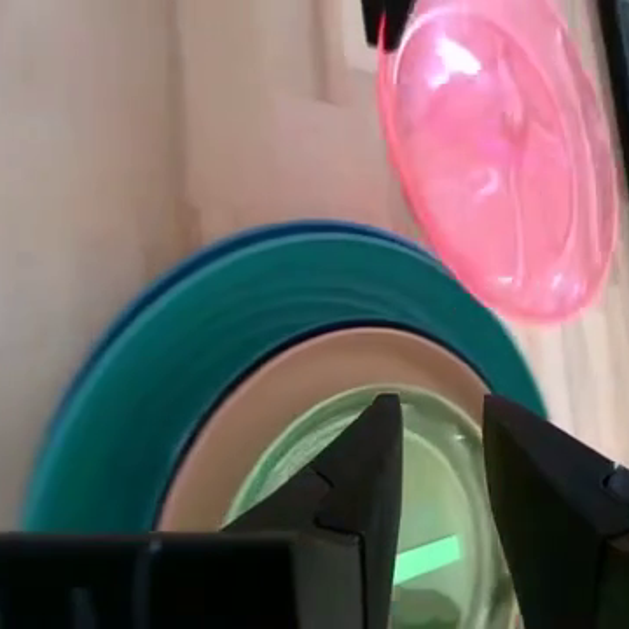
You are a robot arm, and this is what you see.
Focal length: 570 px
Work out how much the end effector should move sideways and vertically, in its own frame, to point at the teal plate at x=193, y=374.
Left by 80 mm, down by 31 mm.

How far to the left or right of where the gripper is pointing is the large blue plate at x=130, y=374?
Left by 94 mm.

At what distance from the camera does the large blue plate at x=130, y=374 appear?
176 mm.

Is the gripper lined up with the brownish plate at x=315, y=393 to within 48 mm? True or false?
False.

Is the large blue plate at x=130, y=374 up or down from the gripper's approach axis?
Down.

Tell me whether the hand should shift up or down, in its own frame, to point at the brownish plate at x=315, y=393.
Down.

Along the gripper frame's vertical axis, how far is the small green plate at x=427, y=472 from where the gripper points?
Down by 103 mm.

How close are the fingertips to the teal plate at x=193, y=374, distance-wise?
116 mm.

